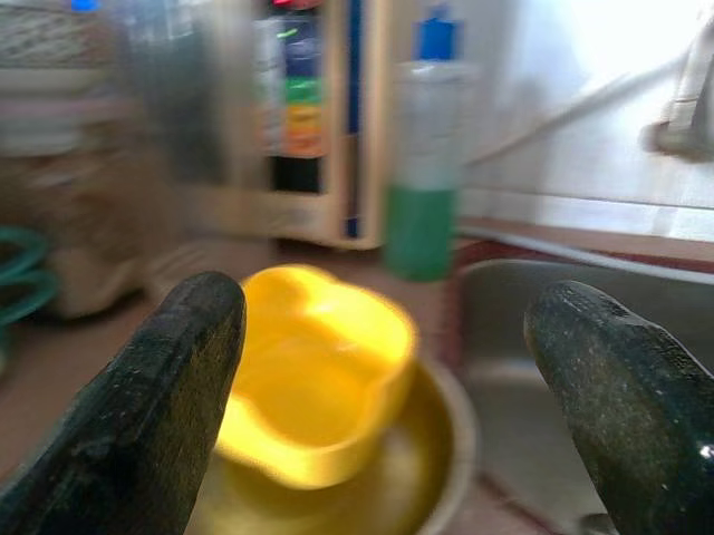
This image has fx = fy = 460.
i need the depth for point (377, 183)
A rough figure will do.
about 14 inches
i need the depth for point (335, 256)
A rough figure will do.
about 16 inches
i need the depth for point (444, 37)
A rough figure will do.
about 13 inches
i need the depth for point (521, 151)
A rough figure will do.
about 20 inches
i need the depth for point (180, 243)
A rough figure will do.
about 12 inches
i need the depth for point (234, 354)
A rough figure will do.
about 4 inches
